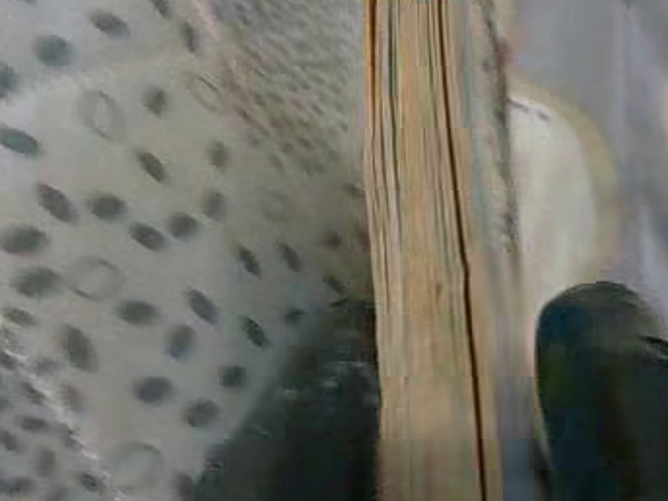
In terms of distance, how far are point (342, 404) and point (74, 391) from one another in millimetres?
78

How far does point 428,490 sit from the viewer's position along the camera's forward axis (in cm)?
7.6

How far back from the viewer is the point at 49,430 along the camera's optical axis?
12.9 centimetres

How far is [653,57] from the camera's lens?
26.5 cm

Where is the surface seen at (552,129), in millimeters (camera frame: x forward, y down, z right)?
(300, -47, 84)

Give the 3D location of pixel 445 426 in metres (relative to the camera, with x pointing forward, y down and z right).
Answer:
(0.080, 0.018, 0.011)

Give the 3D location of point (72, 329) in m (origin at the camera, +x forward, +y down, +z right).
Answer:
(0.136, 0.013, -0.043)

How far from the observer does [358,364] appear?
7.3cm

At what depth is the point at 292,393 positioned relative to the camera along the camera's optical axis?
0.073 metres

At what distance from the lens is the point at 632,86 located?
27.1cm

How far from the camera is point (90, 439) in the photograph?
13.2cm

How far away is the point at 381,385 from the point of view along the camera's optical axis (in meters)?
0.080

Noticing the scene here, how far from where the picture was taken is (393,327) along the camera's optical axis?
87mm

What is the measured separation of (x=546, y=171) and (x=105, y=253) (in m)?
0.196
